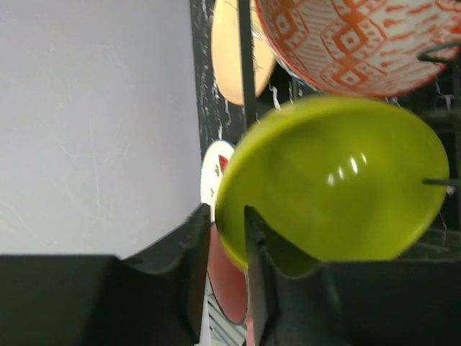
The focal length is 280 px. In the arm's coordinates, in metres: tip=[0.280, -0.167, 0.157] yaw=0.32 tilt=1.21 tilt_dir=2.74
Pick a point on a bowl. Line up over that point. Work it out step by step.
Bowl: pixel (338, 180)
Where the gripper would land: (268, 205)
Gap right in the image ≈ 0.022 m
Gap up in the image ≈ 0.017 m
Image right, in the arm's axes = (cos(yaw), sin(yaw)) = (cos(0.32), sin(0.32)) = (0.949, 0.315)
Image up, in the arm's axes = (-sin(yaw), cos(yaw)) = (-0.315, 0.949)
Move = gap right · image right + gap up · image up = 0.022 · (0.949, 0.315) + 0.017 · (-0.315, 0.949) = (0.016, 0.023) m
New position = tip + move = (0.280, -0.167) + (0.016, 0.023) = (0.296, -0.144) m
Length of the move = √(0.016² + 0.023²) = 0.028 m
Already lined up (within 0.02 m)? 0.028 ≥ 0.02, so no
